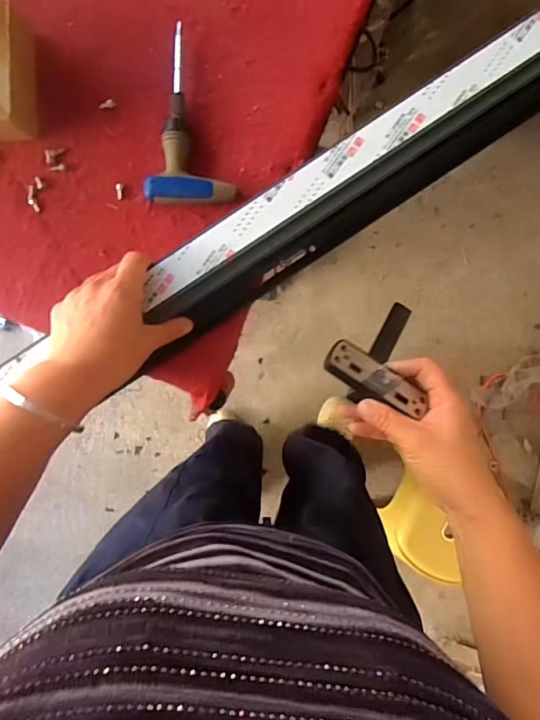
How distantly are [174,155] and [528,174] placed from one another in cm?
130.4

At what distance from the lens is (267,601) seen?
0.208m

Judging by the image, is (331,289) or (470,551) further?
(331,289)

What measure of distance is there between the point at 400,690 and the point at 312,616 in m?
0.043

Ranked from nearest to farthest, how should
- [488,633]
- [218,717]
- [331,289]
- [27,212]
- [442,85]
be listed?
[218,717] → [488,633] → [442,85] → [27,212] → [331,289]

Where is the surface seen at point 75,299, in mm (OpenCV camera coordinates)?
(-161, -50, 377)

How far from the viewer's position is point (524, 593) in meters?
0.317

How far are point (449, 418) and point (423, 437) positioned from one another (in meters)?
0.027

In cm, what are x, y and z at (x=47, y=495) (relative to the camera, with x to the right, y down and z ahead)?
(-62.8, 38.3, 129.0)

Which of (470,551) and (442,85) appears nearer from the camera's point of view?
(470,551)

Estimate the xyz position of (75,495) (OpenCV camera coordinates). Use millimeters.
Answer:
(-551, 383, 1295)

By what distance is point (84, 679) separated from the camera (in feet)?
0.545

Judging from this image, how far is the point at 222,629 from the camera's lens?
0.190 metres

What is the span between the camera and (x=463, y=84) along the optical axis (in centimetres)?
41.9

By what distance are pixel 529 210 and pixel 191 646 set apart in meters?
1.517

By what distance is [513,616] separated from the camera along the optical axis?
316mm

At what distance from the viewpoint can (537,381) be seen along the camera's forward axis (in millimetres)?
1300

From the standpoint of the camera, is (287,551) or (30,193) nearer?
(287,551)

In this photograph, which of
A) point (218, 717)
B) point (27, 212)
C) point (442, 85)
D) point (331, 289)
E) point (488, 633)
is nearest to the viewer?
point (218, 717)

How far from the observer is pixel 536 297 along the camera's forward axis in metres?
1.335

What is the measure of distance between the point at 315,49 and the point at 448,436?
417mm

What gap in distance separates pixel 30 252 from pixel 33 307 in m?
0.057

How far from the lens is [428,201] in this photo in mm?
1351
